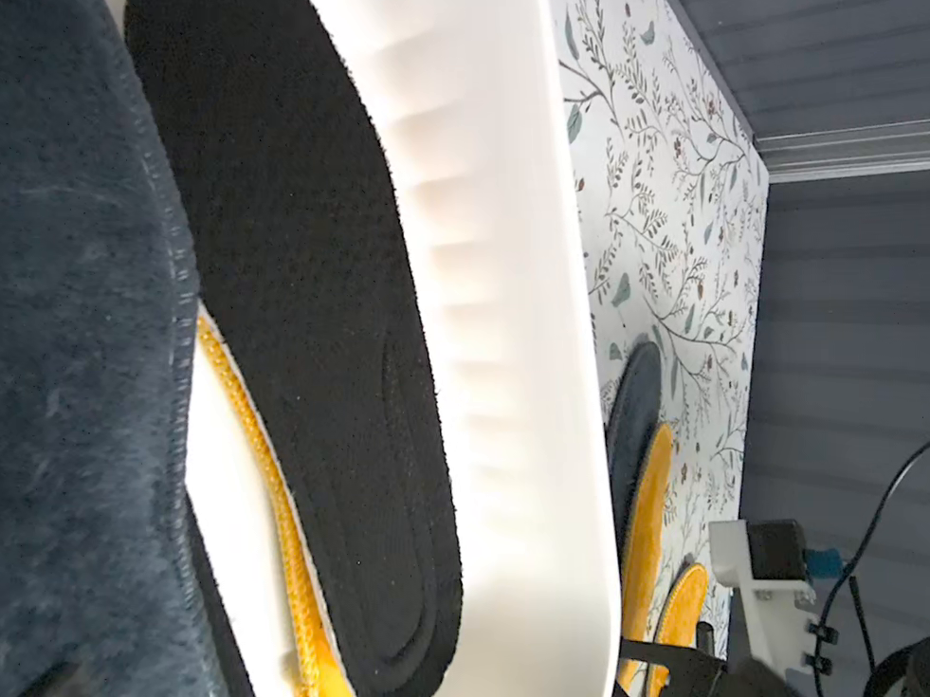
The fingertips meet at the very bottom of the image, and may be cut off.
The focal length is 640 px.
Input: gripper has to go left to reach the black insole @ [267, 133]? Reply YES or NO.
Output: YES
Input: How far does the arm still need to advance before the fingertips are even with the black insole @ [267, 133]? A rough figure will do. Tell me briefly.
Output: Roughly 5 inches ahead of the tips.
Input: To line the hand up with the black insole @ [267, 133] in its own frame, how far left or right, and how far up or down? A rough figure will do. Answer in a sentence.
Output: It's 1 inch to the left and 2 inches up.
